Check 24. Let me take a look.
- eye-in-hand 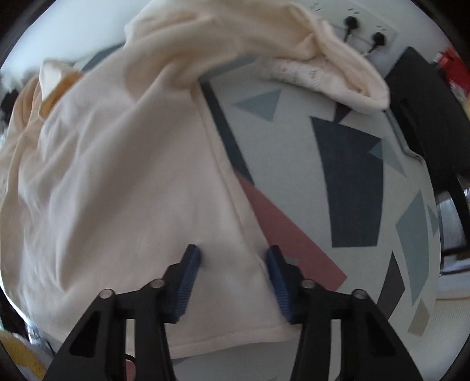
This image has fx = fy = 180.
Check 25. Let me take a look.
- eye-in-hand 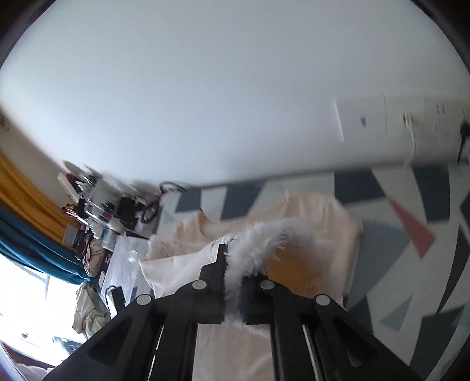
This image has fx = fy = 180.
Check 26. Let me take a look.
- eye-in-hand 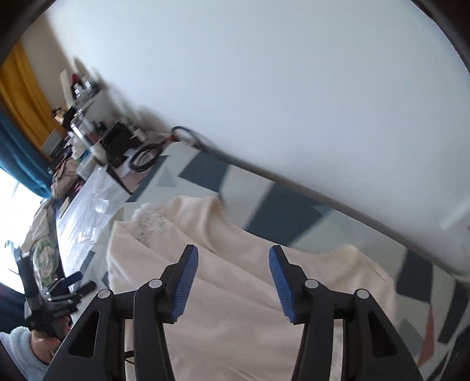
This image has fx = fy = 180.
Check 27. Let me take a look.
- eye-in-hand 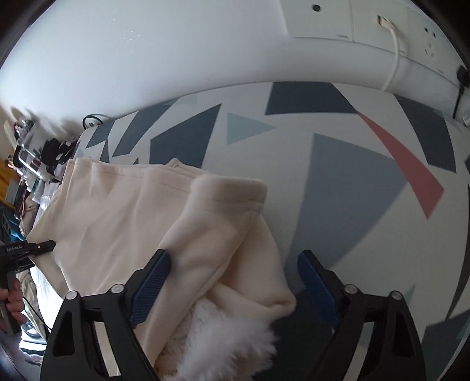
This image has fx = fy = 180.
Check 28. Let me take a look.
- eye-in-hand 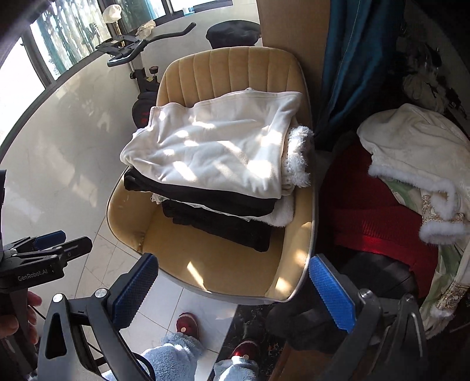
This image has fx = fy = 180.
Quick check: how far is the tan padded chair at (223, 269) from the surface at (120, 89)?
139.0 centimetres
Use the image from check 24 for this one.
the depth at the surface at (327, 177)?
16.1 centimetres
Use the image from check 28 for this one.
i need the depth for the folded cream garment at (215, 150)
34.2 centimetres
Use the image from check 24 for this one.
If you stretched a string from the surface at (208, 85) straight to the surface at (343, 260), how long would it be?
24.7 centimetres
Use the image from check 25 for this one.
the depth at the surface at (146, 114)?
34.7 centimetres
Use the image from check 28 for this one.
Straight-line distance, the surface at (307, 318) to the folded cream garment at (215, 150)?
37.3 centimetres
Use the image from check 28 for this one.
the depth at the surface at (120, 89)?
94.7 centimetres
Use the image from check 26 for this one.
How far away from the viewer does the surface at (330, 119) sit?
17.2 centimetres
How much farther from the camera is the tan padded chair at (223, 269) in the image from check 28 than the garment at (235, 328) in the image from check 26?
22.8 centimetres
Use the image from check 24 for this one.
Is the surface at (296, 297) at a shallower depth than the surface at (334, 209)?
Yes
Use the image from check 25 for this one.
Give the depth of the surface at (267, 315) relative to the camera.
6.5 centimetres
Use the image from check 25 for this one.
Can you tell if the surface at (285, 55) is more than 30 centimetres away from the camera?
No
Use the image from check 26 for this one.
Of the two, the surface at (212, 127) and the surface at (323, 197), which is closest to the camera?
The surface at (323, 197)
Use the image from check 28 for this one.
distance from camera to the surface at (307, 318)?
26.5 centimetres
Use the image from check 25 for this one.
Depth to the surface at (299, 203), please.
32.6 centimetres
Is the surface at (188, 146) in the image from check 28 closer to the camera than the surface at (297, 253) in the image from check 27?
No
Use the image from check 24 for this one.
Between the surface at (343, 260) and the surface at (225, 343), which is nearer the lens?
The surface at (225, 343)
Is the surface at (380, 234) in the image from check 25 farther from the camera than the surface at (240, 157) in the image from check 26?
No
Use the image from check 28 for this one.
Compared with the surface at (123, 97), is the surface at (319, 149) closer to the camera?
Yes
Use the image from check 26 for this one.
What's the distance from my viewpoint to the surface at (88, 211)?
40.6 centimetres
